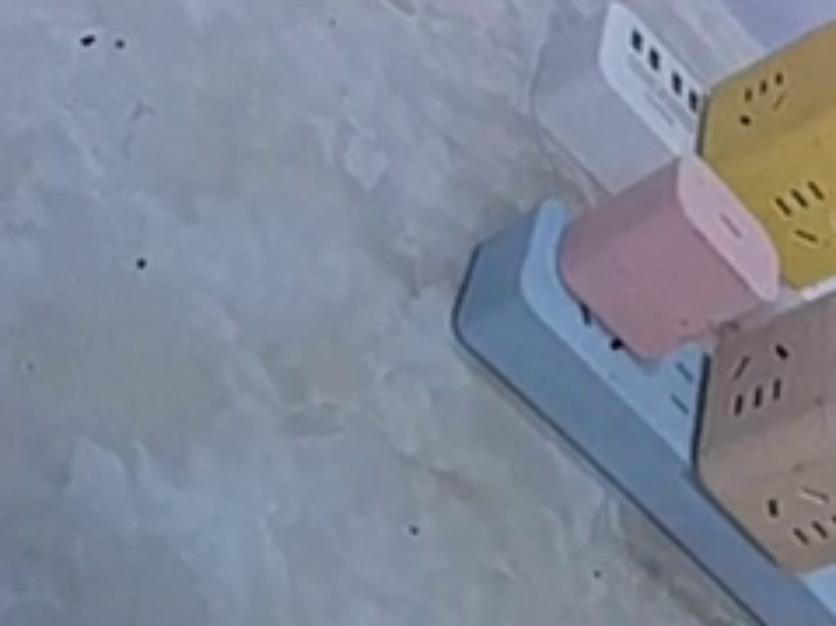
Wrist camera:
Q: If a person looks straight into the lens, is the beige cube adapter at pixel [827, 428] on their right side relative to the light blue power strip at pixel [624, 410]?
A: no
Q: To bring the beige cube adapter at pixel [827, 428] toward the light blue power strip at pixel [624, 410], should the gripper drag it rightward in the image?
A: no
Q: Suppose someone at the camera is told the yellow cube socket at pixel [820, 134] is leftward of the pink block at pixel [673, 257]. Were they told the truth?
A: no
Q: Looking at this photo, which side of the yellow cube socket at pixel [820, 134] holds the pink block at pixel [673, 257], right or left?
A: left
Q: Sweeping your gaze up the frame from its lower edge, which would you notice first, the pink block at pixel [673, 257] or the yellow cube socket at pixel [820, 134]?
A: the pink block
